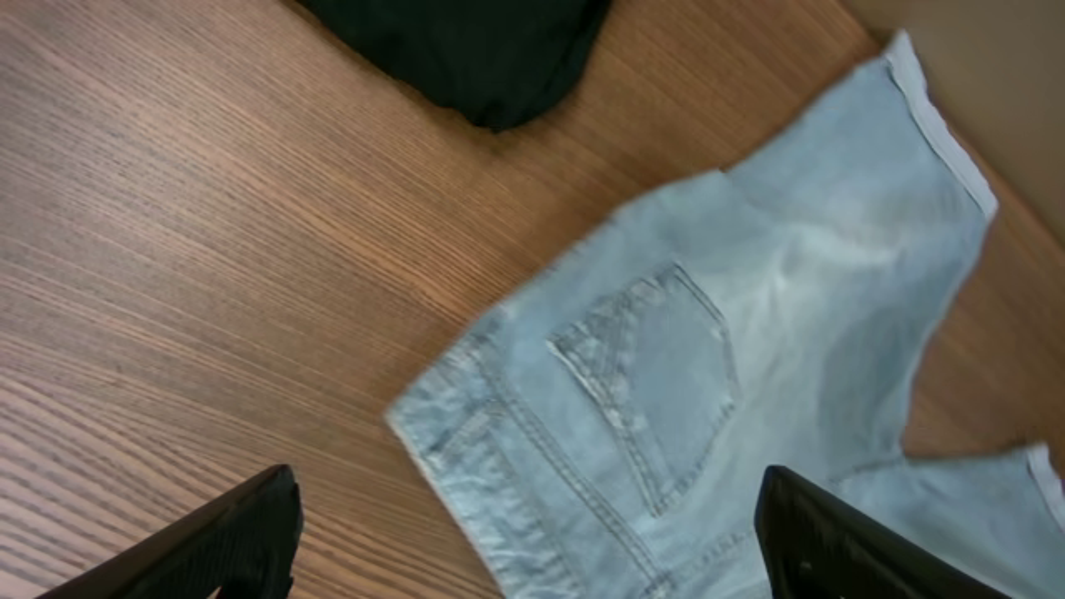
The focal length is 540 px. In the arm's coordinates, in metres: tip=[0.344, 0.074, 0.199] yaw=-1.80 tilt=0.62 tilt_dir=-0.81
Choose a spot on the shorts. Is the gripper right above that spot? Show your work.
Shorts: at (733, 366)
Spot straight below the gripper: (388, 379)
Gap right in the picture ≈ 0.237 m
Gap up in the picture ≈ 0.004 m
Picture right, in the arm's axes = (cos(yaw), sin(yaw)) = (cos(-1.80), sin(-1.80)) = (-0.227, -0.974)
Picture up, in the arm's axes = (-sin(yaw), cos(yaw)) = (0.974, -0.227)
Move = gap right × picture right + gap up × picture up = 0.237 × (-0.227, -0.974) + 0.004 × (0.974, -0.227) = (-0.050, -0.232) m
New position = tip + move = (0.344, 0.074) + (-0.050, -0.232) = (0.294, -0.158) m
Distance to move = √((-0.050)² + (-0.232)²) = 0.237 m
Lined up (within 0.02 m)? 0.237 ≥ 0.02, so no
